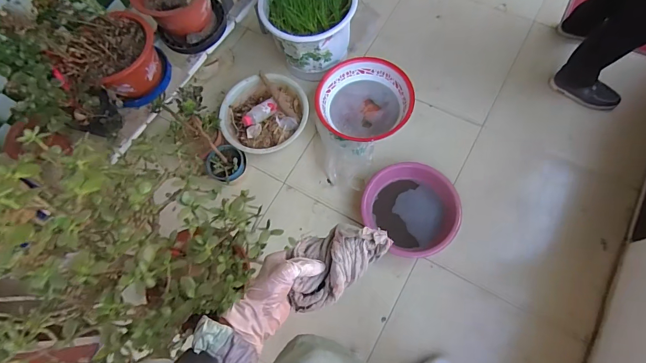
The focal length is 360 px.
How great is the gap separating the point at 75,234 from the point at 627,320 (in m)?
1.445

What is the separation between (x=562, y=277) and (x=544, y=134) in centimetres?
54.0

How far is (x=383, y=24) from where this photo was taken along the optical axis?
166.8 centimetres

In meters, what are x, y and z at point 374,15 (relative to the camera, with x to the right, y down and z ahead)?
(0.244, -0.781, 1.682)

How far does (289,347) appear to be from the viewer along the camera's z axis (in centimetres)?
58.2

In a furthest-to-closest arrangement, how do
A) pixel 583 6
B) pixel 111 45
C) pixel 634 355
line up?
pixel 583 6
pixel 111 45
pixel 634 355

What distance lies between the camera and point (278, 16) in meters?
1.340

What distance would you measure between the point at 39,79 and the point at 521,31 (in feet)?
5.884

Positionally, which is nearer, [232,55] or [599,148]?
[599,148]

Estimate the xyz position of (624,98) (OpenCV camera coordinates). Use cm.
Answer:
(120.7, -33.3, 142.7)

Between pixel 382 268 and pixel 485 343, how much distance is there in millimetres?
418

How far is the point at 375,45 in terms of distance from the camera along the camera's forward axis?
1643mm

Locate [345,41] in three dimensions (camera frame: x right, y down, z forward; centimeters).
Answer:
(9.3, -57.1, 145.1)

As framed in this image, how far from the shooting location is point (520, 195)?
4.442 ft

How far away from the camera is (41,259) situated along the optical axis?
1.938ft

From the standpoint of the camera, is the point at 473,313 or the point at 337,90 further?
the point at 337,90

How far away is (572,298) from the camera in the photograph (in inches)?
47.49

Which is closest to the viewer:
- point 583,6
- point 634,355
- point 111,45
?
point 634,355

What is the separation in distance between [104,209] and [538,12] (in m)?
1.827

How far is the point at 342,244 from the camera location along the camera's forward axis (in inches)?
17.34

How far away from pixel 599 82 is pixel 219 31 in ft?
4.974

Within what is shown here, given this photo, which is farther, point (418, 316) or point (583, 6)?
point (583, 6)

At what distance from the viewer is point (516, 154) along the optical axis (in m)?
1.398
